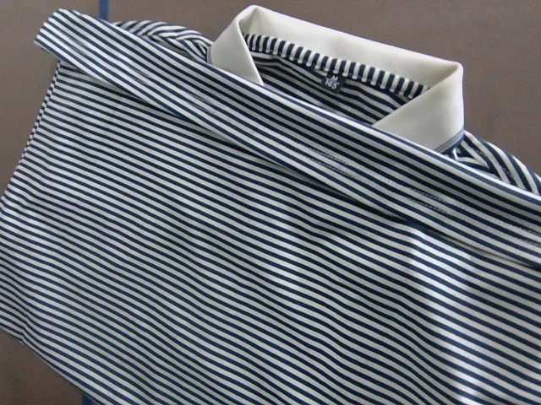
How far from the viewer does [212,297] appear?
0.914 ft

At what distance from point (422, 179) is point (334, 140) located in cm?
6.0

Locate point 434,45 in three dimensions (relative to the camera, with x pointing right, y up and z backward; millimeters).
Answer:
(111, 107, -267)

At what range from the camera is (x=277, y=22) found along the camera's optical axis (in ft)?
0.903

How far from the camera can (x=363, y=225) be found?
0.255 metres

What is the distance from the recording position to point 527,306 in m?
0.230

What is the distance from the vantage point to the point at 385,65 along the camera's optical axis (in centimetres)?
25.8

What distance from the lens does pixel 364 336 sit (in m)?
0.251

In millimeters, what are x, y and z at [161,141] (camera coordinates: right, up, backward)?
(-83, 45, -295)

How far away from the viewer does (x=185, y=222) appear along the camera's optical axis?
0.933ft

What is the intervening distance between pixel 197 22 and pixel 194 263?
0.189 m

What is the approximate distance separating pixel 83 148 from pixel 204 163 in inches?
4.13

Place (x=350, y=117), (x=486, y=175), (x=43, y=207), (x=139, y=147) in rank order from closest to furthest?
(x=486, y=175)
(x=350, y=117)
(x=139, y=147)
(x=43, y=207)

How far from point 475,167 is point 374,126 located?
67mm

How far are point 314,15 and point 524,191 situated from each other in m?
0.186

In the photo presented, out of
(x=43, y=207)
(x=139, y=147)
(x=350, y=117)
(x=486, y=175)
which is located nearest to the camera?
(x=486, y=175)

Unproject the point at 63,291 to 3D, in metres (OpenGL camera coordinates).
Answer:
(-0.167, -0.073, -0.314)

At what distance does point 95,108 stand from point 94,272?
13.0 cm

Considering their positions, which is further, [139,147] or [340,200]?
[139,147]

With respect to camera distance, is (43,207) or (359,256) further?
(43,207)

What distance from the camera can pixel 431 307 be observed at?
0.784 feet

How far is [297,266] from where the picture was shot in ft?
0.870

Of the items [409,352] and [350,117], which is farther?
[350,117]
